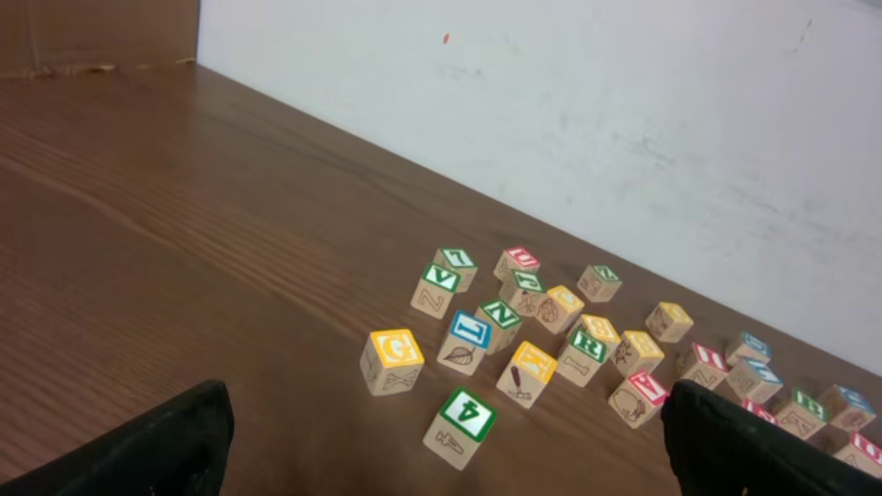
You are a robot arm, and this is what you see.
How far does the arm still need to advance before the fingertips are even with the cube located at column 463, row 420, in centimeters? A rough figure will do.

Around 12 cm to go.

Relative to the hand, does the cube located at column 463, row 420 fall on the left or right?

The answer is right.

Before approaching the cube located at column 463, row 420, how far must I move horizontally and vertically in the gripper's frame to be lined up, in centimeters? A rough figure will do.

Move the gripper 1 cm right and 14 cm down.

